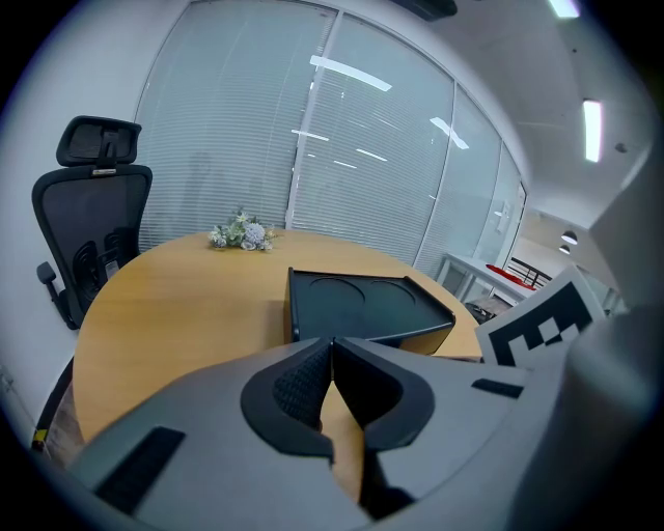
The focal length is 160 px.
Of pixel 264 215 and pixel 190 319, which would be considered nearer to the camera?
pixel 190 319

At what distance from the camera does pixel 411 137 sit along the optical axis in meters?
0.82

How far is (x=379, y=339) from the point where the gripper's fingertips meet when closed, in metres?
0.07

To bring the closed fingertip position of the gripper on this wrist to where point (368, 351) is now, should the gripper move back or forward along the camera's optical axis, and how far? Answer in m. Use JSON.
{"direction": "back", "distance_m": 0.028}

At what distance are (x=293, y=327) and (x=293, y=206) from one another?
0.81 meters

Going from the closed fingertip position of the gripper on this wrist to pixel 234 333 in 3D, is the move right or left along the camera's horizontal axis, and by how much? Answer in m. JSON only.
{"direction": "left", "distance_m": 0.138}

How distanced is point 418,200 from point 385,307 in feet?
3.76

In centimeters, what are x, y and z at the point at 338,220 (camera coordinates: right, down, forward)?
(5.2, -26.6, 93.9)

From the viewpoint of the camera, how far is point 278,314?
9.47 inches

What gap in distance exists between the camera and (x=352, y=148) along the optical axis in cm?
77.8

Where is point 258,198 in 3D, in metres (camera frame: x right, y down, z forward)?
(-0.379, -0.348, 0.760)

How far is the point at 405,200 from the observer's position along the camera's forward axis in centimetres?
100.6

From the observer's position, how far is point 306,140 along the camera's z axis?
0.70m

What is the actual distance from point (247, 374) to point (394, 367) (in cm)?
6.9

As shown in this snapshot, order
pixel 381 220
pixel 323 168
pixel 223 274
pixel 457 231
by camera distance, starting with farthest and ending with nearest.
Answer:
pixel 457 231, pixel 381 220, pixel 323 168, pixel 223 274

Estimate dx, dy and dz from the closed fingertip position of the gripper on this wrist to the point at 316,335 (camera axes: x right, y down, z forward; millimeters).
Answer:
(-21, 17, 35)

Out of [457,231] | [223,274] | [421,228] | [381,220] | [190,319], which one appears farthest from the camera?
[457,231]

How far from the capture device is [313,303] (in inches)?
7.26

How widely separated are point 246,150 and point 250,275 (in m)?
0.72

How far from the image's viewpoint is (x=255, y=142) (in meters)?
0.64

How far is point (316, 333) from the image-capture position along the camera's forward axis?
0.15m

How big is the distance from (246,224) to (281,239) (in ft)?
0.70

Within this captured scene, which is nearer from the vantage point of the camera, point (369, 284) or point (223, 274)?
point (369, 284)

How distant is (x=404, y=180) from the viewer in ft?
3.09

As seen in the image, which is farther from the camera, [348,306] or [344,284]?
[344,284]

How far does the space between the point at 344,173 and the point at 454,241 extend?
132.5 cm

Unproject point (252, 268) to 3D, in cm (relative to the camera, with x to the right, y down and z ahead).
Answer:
(-19.0, 1.1, 36.2)
